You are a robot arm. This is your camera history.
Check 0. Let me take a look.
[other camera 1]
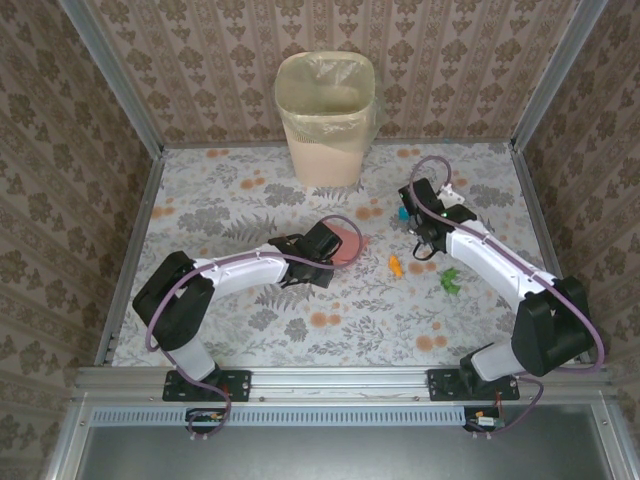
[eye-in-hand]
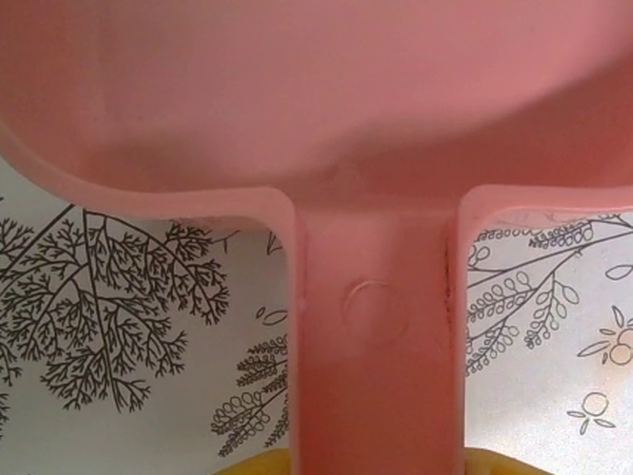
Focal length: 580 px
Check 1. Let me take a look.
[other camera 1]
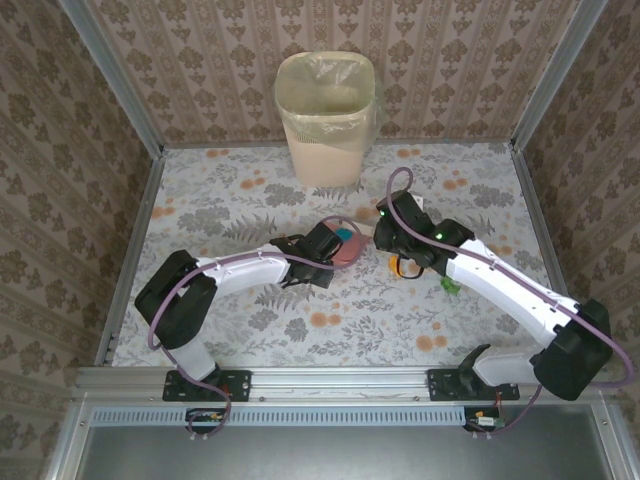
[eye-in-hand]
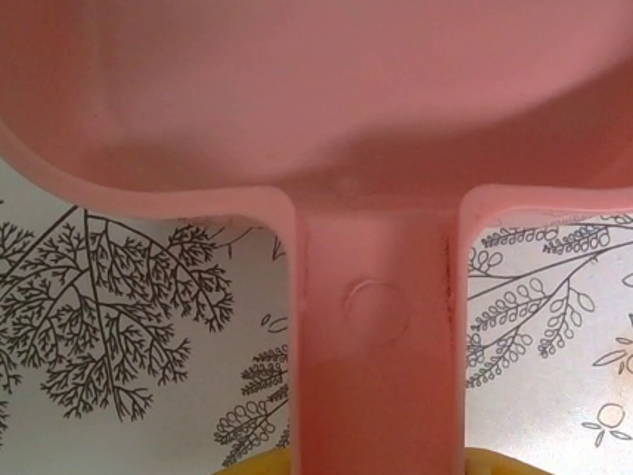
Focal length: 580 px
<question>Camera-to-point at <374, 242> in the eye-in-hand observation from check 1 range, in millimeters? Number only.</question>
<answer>87</answer>
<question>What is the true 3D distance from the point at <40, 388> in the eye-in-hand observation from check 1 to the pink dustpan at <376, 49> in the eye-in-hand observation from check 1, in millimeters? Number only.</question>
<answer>102</answer>
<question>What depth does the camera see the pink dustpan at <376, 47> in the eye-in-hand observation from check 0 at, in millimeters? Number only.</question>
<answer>120</answer>
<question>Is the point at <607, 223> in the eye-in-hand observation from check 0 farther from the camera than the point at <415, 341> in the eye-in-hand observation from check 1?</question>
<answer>Yes</answer>
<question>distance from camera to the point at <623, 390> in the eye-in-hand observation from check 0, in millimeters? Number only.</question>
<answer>123</answer>
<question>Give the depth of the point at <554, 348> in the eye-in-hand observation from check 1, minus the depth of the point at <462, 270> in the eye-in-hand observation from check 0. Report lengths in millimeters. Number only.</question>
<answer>41</answer>
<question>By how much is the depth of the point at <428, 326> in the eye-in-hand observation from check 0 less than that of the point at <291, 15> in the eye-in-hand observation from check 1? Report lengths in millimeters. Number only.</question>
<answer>41</answer>
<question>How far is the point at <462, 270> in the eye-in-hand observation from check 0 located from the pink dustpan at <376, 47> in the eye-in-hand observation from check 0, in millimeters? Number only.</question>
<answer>60</answer>
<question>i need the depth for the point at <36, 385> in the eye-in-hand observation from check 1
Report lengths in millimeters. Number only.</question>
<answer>127</answer>
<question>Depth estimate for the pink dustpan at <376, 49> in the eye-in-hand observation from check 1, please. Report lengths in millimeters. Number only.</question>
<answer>120</answer>
